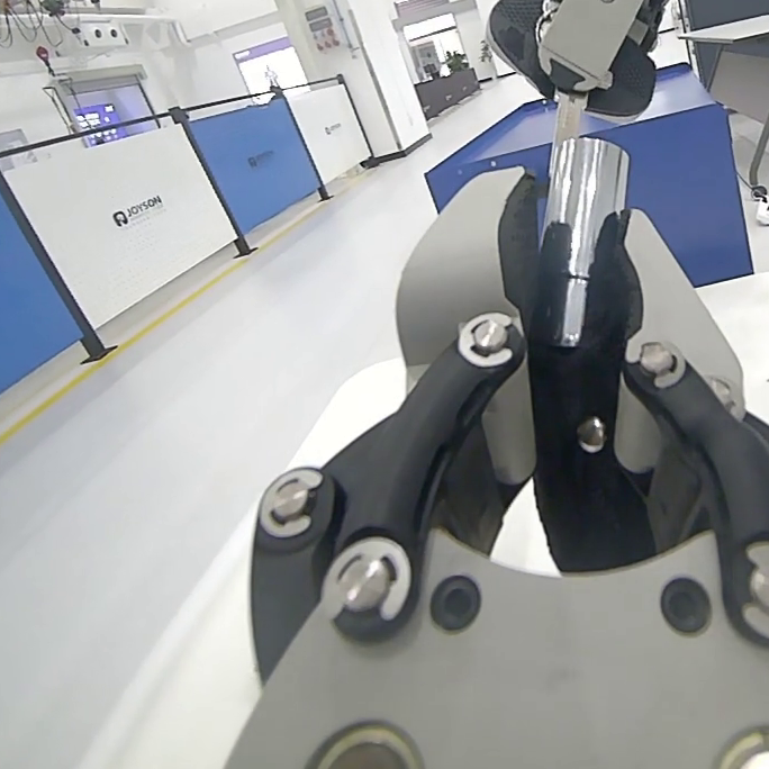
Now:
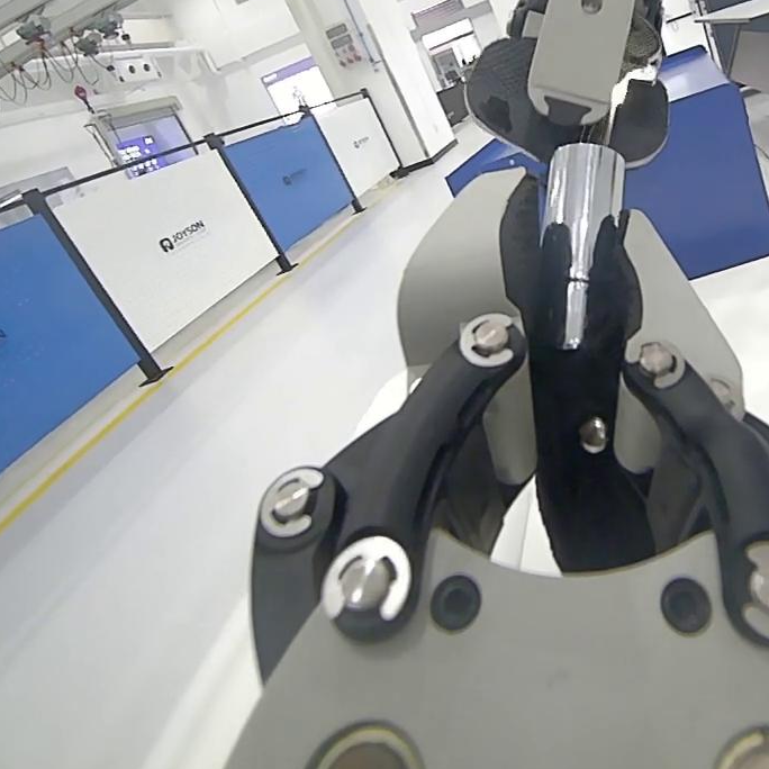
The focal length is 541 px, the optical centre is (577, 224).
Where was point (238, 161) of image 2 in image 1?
[203, 137]
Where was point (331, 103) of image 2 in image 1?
[304, 86]
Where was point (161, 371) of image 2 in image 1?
[104, 350]
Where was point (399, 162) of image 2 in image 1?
[370, 152]
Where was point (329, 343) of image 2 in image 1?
[285, 332]
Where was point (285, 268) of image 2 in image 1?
[243, 251]
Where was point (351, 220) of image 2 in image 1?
[316, 207]
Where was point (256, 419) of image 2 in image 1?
[203, 406]
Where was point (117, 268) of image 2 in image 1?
[66, 238]
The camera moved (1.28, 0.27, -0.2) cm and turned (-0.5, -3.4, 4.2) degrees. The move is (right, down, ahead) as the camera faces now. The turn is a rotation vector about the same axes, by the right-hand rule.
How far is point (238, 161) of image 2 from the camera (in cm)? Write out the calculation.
Match in image 1: (203, 137)
Lens distortion: too large to triangulate
Depth by eye ~ 420.3 cm
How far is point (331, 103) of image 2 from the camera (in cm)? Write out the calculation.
Match in image 1: (304, 86)
Lens distortion: small
With the camera's turn undone = (304, 86) rotated by (0.5, 3.4, -4.2) degrees = (333, 104)
Disparity in x = 333 - 331 = 2 px, too small to triangulate
Depth by eye ~ 583.1 cm
